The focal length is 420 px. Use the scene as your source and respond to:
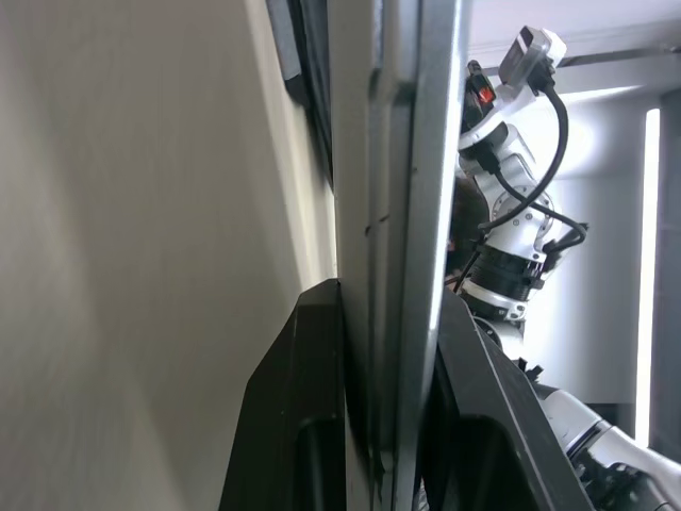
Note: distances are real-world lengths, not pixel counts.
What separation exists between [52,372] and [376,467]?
0.05 meters

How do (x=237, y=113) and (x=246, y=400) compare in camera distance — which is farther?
(x=237, y=113)

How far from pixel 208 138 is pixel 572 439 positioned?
41.3 cm

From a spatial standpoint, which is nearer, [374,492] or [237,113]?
[374,492]

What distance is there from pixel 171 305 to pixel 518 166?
35.7cm

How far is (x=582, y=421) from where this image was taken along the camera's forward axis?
0.39 metres

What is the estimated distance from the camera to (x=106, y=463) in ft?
0.25

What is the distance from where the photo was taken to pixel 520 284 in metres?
0.41

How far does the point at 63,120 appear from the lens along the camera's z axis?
72 millimetres

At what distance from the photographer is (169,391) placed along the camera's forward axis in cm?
9.2

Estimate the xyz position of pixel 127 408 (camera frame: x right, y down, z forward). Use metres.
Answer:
(-0.041, 0.030, 0.081)

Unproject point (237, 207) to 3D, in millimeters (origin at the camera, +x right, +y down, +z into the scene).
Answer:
(-31, -14, 128)

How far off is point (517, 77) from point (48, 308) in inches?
14.37

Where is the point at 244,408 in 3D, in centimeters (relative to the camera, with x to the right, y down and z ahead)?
(-1.4, 2.3, 6.2)

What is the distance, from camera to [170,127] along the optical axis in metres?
0.10

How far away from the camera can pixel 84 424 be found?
0.07 metres

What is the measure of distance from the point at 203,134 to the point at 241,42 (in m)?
0.05

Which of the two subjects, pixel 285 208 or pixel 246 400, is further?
pixel 285 208

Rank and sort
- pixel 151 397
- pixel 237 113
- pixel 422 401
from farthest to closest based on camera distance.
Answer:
pixel 237 113, pixel 151 397, pixel 422 401

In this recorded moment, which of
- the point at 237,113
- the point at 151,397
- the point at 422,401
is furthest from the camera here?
the point at 237,113

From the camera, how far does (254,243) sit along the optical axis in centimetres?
13.6

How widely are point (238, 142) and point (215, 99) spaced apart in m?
0.01

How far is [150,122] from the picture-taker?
3.70 inches
